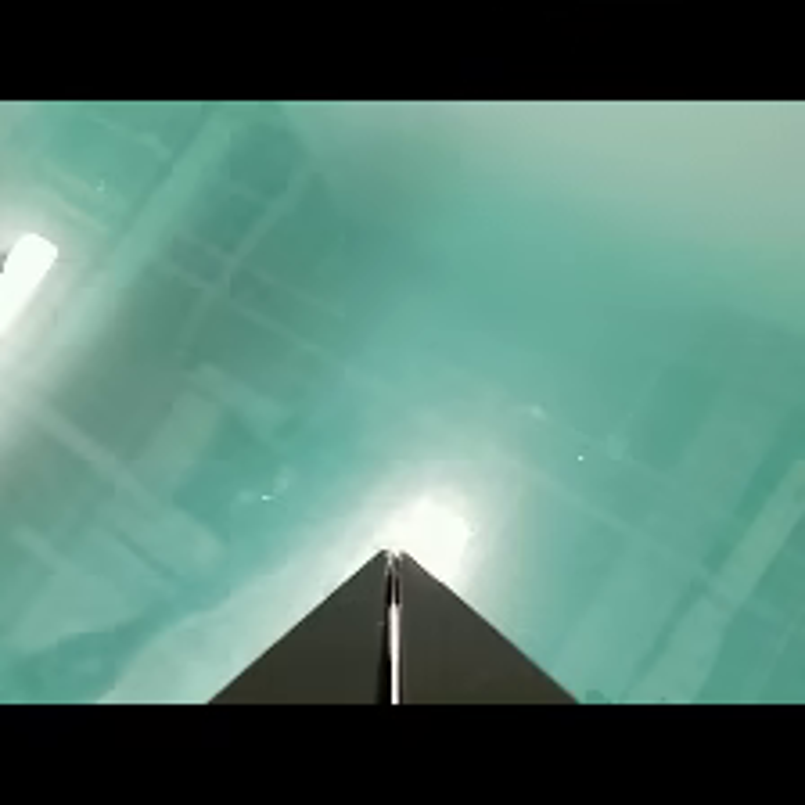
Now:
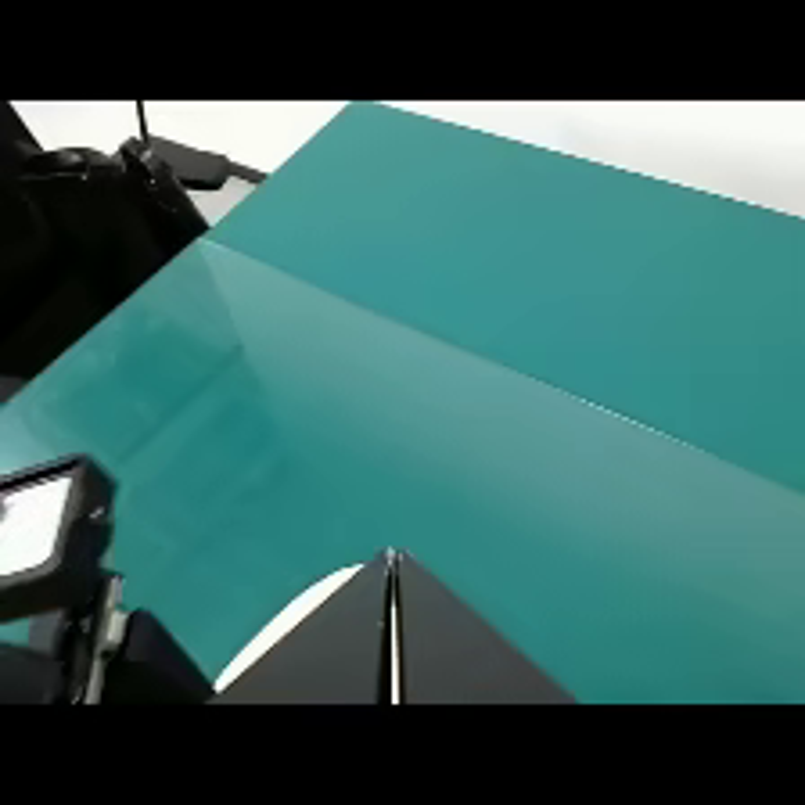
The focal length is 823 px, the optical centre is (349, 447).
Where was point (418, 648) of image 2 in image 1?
on the gripper
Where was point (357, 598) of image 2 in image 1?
on the gripper
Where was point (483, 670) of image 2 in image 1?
on the gripper
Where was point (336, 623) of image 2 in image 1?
on the gripper
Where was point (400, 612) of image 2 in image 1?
on the gripper
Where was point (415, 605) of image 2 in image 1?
on the gripper
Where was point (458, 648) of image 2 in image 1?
on the gripper
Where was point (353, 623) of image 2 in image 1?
on the gripper
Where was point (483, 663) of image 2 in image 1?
on the gripper
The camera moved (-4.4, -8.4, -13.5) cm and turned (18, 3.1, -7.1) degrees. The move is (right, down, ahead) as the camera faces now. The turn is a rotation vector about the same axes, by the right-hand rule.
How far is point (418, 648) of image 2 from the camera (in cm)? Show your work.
In image 1: it moves with the camera, so can't triangulate
Depth by eye ≈ 12.4 cm
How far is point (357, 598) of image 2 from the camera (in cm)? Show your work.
In image 1: it moves with the camera, so can't triangulate
Depth by eye ≈ 14.1 cm
